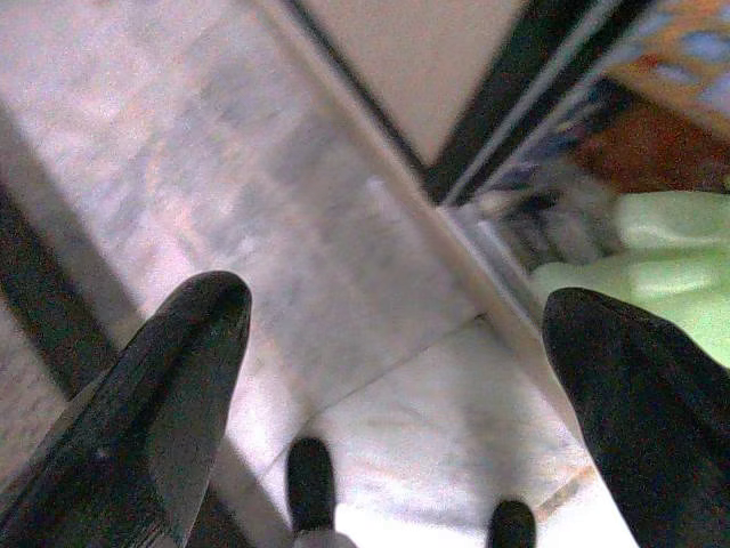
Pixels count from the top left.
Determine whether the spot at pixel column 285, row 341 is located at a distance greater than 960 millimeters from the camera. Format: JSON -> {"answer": false}
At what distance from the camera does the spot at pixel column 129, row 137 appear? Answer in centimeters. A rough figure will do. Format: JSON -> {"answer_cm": 76}
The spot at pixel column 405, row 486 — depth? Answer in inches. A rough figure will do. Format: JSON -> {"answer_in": 25}
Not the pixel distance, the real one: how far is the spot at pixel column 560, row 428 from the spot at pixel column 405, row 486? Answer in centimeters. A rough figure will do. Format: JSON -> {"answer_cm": 23}
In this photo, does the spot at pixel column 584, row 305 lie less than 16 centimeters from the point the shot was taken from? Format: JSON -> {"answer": true}
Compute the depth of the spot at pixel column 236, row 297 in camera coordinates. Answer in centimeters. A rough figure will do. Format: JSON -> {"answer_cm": 9}
